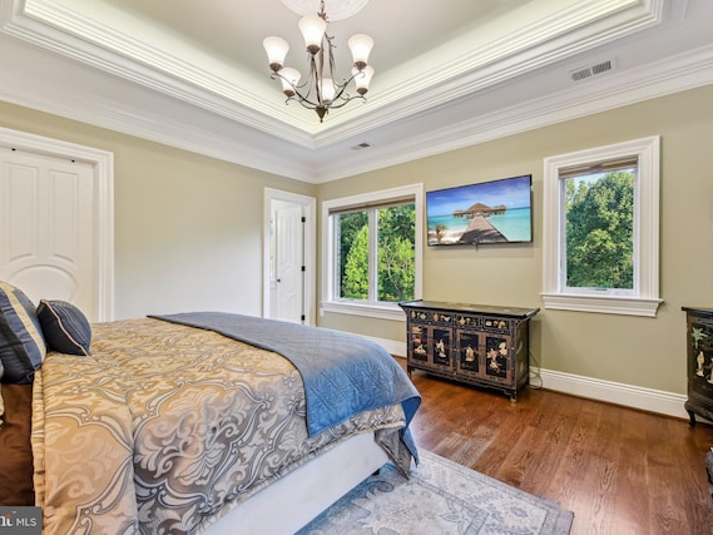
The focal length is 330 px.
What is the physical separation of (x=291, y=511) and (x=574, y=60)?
10.7 feet

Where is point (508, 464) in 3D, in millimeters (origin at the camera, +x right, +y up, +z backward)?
(861, -1118, -1904)

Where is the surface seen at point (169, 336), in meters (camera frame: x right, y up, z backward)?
(-1.03, -0.38, -1.84)

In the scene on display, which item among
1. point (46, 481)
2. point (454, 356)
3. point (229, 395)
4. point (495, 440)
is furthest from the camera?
point (454, 356)

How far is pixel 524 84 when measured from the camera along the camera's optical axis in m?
2.73

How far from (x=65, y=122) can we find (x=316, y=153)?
2.44 metres

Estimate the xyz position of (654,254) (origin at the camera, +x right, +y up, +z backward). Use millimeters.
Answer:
(2258, 95, -2540)

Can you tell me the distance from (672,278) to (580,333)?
75 cm

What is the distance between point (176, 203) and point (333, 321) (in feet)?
8.20

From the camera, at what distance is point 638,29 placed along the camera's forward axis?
83.4 inches

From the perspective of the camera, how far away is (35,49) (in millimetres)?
2337

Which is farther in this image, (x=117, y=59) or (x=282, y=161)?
(x=282, y=161)

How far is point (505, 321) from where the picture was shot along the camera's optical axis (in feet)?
9.17

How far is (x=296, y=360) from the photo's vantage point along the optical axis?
139cm

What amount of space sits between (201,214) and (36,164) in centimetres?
136

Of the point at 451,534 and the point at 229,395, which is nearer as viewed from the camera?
the point at 229,395

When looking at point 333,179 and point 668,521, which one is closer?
point 668,521

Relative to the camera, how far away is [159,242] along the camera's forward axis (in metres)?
3.42

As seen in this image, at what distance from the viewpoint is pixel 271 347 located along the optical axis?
4.97 feet

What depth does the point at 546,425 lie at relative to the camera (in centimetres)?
236

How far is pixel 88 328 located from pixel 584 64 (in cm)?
358

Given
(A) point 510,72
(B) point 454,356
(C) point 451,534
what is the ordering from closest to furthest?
(C) point 451,534, (A) point 510,72, (B) point 454,356

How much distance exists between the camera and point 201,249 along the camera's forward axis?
3.74 meters
